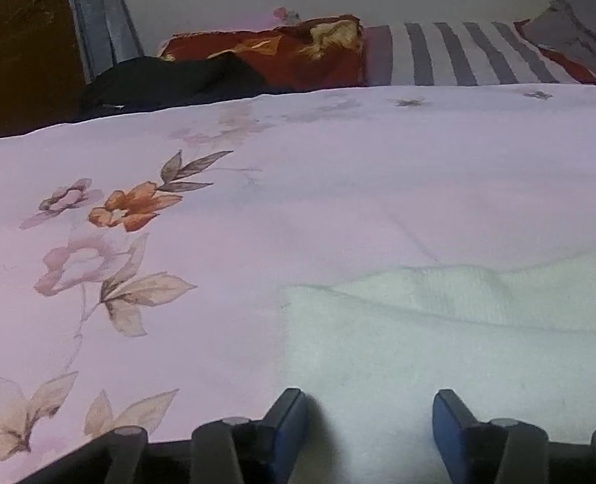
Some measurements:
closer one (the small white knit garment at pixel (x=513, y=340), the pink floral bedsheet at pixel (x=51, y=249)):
the small white knit garment
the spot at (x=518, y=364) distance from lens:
16cm
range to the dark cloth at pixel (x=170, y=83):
95cm
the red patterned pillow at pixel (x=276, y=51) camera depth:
112cm
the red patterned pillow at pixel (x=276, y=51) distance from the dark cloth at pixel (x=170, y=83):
29cm
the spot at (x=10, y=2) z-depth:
157cm
